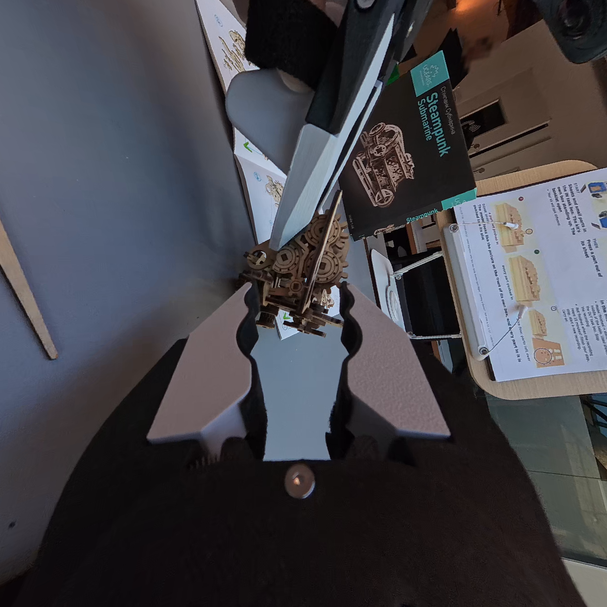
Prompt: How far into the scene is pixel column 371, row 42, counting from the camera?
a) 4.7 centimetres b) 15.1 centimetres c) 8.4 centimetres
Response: c) 8.4 centimetres

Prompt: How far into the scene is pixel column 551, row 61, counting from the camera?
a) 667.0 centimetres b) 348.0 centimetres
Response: b) 348.0 centimetres

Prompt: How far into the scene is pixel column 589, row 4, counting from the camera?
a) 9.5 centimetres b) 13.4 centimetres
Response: a) 9.5 centimetres

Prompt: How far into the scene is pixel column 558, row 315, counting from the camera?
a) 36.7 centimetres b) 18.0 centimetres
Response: a) 36.7 centimetres

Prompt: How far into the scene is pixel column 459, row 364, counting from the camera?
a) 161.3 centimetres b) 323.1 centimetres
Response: b) 323.1 centimetres

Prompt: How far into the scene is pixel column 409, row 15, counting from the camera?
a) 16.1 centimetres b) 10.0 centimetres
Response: b) 10.0 centimetres

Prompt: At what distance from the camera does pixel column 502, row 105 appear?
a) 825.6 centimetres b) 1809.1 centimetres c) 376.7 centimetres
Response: c) 376.7 centimetres

